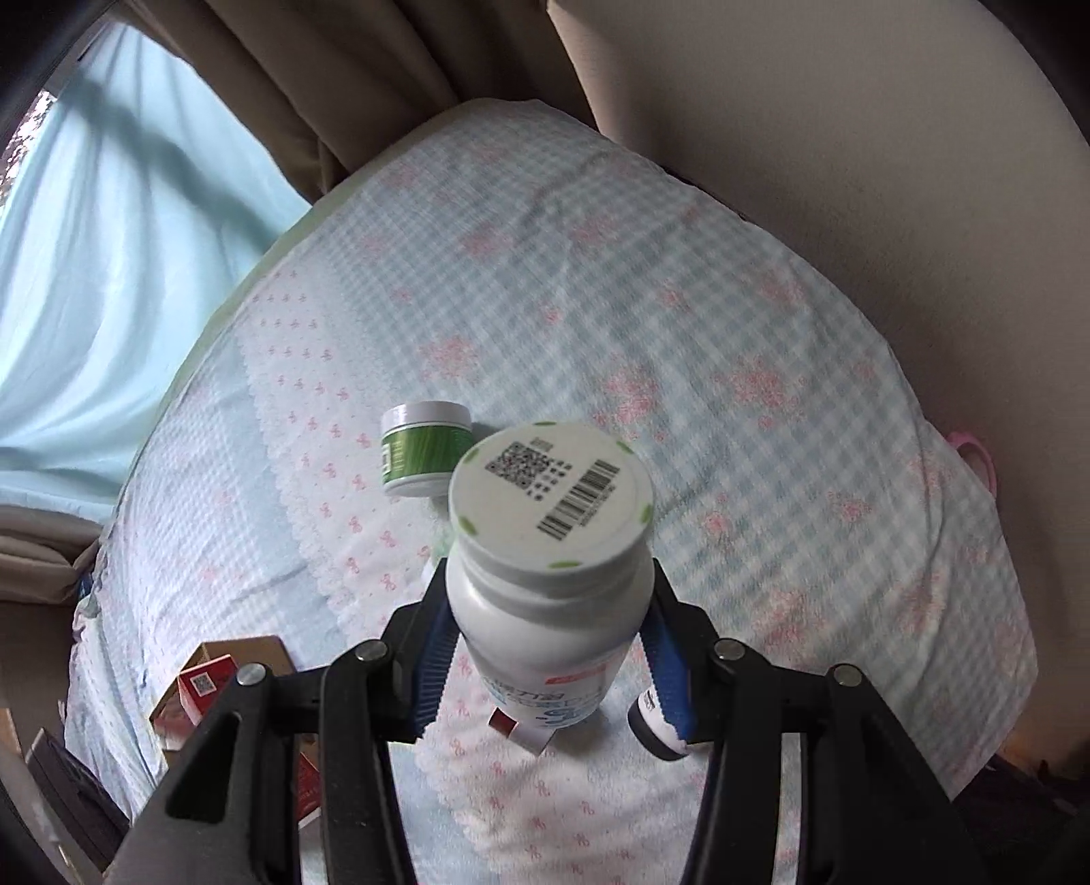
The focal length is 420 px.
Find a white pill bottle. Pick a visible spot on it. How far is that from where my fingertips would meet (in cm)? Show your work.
Where the fingertips would meet: at (548, 580), depth ≈ 12.9 cm
White pill bottle: at (550, 572), depth ≈ 6.6 cm
Forward = object depth − fingertip depth = 6.6 − 12.9 = -6.3 cm
Right of the fingertips ≈ 0.0 cm
Down from the fingertips ≈ -1.9 cm
Distance = √(forward² + right² + down²) = √((-6.3)² + 0.0² + (-1.9)²) = 6.6 cm
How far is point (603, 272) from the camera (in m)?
0.314
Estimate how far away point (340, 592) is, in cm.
33.9
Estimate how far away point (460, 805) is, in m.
0.268
